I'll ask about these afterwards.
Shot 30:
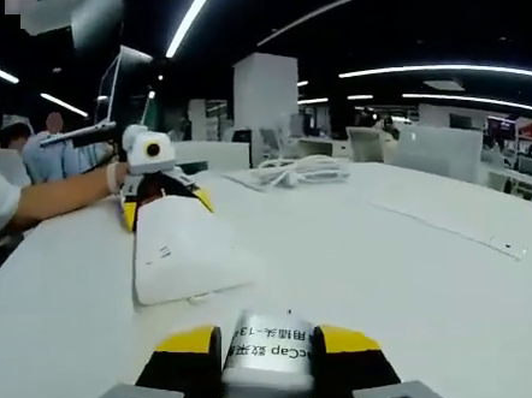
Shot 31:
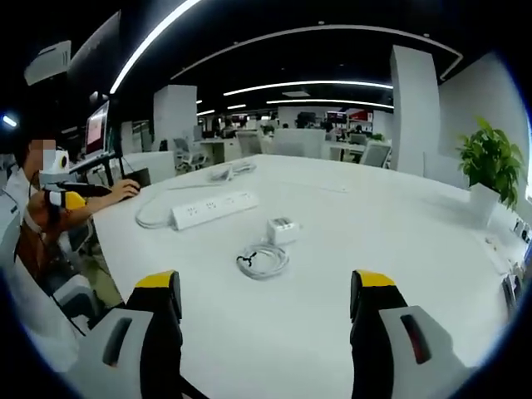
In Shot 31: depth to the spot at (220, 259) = 261 mm
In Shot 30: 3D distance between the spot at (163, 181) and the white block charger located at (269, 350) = 373 mm
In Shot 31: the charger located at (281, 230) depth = 281 mm
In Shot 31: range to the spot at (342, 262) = 244 mm
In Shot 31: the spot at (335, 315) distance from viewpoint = 159 mm
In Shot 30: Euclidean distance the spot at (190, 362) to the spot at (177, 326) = 84 mm
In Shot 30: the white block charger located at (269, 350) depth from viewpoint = 86 mm
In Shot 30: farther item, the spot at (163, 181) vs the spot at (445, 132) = the spot at (445, 132)
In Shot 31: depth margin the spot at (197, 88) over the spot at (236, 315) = 4511 mm
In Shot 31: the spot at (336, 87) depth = 4409 mm
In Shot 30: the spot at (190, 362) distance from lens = 71 mm
